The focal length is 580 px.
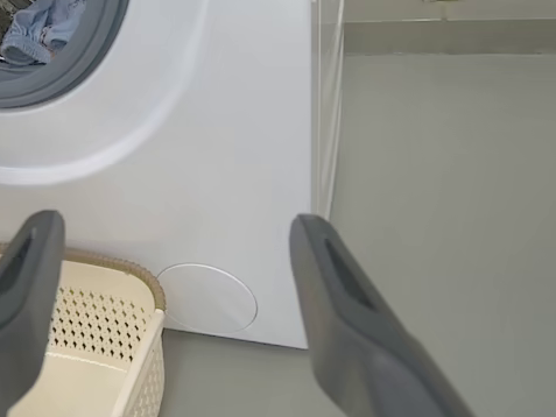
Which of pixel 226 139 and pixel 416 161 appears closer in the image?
pixel 226 139

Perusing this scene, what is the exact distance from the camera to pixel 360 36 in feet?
3.53

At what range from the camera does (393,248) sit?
0.74 meters

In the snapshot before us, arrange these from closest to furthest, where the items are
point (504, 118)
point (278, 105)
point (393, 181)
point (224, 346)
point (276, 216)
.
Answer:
point (278, 105)
point (276, 216)
point (224, 346)
point (393, 181)
point (504, 118)

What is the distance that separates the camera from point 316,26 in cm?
39.0

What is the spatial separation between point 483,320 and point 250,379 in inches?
9.69

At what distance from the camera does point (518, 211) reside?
786 millimetres

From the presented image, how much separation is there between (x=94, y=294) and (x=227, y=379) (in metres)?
0.16

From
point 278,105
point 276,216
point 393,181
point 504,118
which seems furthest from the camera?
point 504,118

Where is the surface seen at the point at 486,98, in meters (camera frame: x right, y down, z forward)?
(0.339, -0.185, 1.015)

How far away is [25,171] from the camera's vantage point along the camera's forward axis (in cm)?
51.6

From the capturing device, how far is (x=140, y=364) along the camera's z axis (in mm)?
438

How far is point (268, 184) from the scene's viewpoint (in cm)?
47.1

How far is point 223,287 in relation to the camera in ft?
1.83

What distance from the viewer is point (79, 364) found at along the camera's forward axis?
0.61 meters

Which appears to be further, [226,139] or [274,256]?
[274,256]

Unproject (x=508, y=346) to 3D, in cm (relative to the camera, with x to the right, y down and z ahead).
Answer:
(21.8, 13.0, 62.8)

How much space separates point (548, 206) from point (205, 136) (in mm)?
517

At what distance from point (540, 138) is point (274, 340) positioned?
0.55 metres

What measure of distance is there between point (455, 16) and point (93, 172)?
0.82 m

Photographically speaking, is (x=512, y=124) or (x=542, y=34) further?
(x=542, y=34)

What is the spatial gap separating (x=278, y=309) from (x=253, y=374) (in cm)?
8.2

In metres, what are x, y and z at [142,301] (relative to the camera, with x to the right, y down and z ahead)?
(-0.126, 0.088, 0.539)
